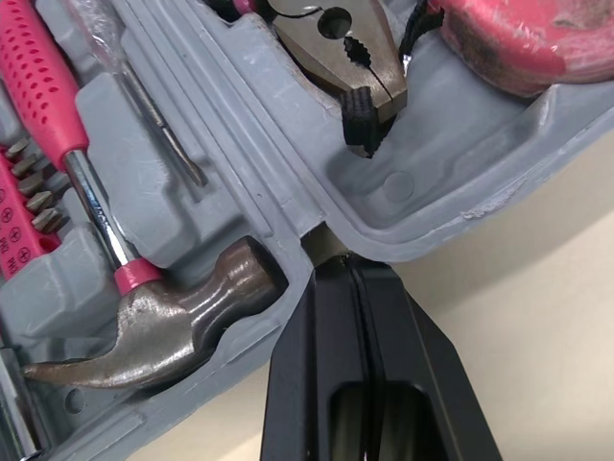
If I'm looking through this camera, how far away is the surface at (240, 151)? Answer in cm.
It's about 10.1 cm away.
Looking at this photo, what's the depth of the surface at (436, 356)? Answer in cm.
Its depth is about 6.4 cm.
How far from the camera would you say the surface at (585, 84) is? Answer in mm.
It's roughly 82 mm from the lens.
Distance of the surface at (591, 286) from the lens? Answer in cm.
It's roughly 9.5 cm from the lens.
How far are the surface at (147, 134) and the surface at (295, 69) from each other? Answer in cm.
It comes to 4.9 cm.
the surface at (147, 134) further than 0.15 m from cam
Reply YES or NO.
NO
